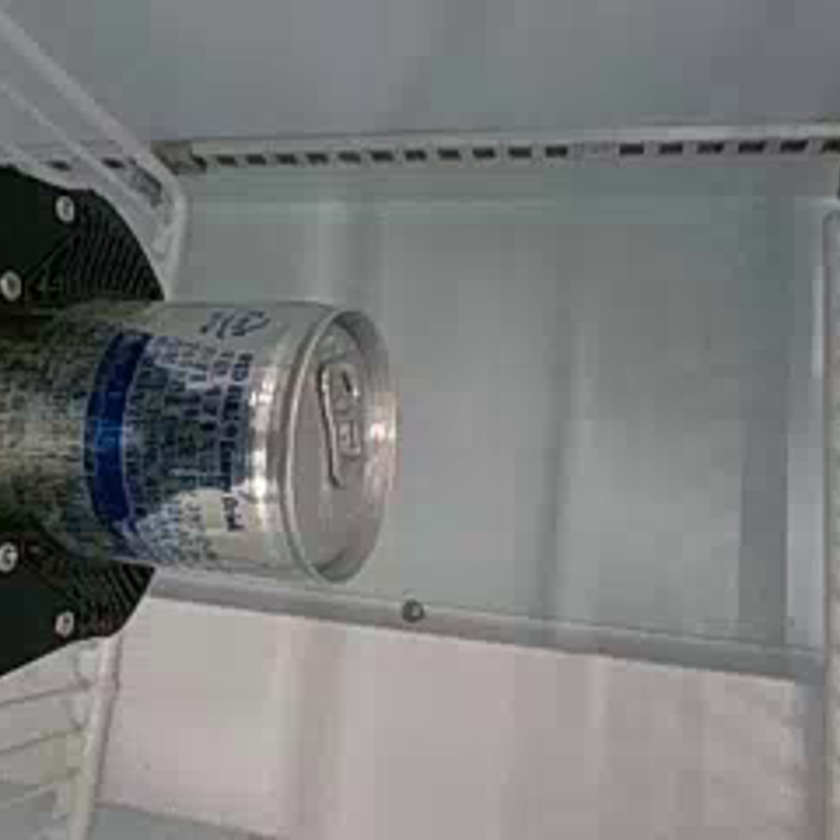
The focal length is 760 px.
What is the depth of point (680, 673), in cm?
26.9
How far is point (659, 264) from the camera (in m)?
0.313
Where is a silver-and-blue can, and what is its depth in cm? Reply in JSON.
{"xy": [190, 439], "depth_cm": 12.9}
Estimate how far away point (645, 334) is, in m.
0.312
